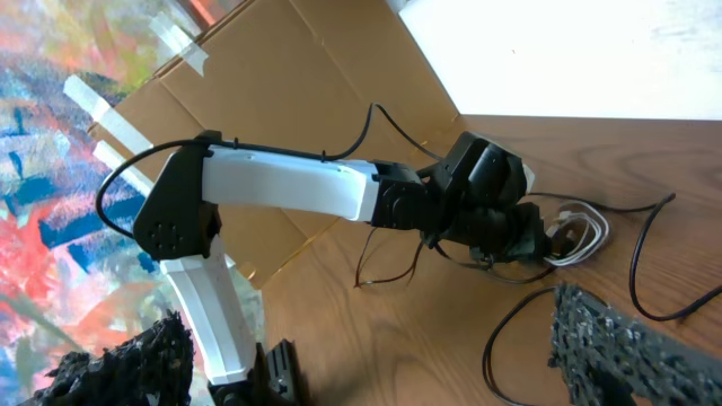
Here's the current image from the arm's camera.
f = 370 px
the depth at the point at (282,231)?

Approximately 106.4 cm.

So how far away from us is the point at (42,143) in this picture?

Approximately 85.1 cm.

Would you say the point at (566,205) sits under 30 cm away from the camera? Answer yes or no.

No.

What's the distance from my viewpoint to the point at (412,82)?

Approximately 105.4 cm.

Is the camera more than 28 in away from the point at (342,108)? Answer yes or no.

Yes.

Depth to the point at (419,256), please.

Approximately 70.6 cm.

